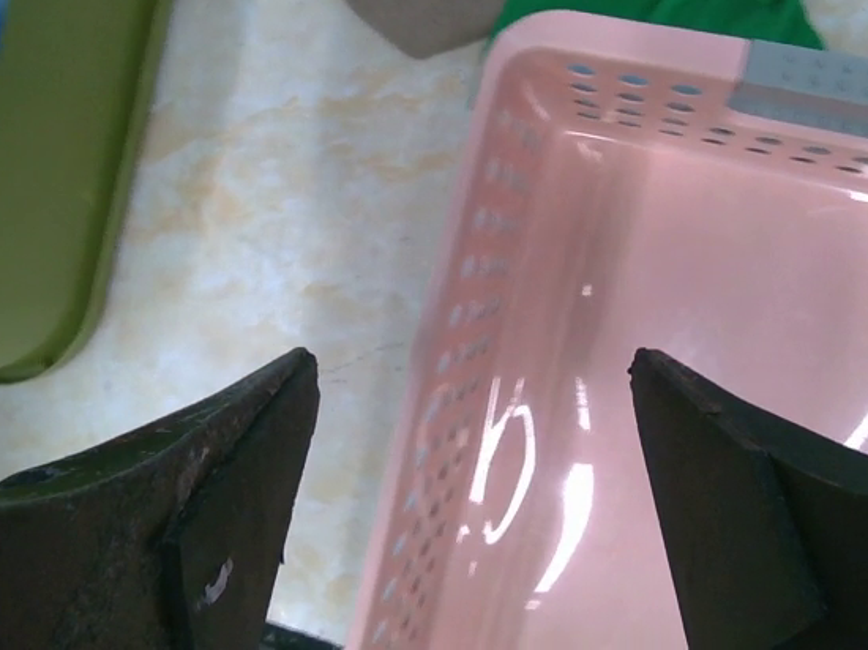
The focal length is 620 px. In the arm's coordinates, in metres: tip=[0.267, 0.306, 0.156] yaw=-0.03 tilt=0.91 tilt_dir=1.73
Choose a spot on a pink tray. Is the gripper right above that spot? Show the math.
Pink tray: pixel (811, 262)
Spot straight below the gripper: (542, 331)
Offset right in the image ≈ 0.100 m
Offset up in the image ≈ 0.028 m
Image right, in the arm's axes = (cos(yaw), sin(yaw)) = (cos(-0.03), sin(-0.03)) = (1.000, -0.030)
Image up, in the arm's axes = (-sin(yaw), cos(yaw)) = (0.030, 1.000)
Move = offset right × image right + offset up × image up = 0.100 × (1.000, -0.030) + 0.028 × (0.030, 1.000) = (0.101, 0.025) m
Target = tip + move = (0.267, 0.306) + (0.101, 0.025) = (0.368, 0.331) m
Distance to move = √(0.101² + 0.025²) = 0.104 m
Lined up (within 0.02 m)? 0.104 ≥ 0.02, so no
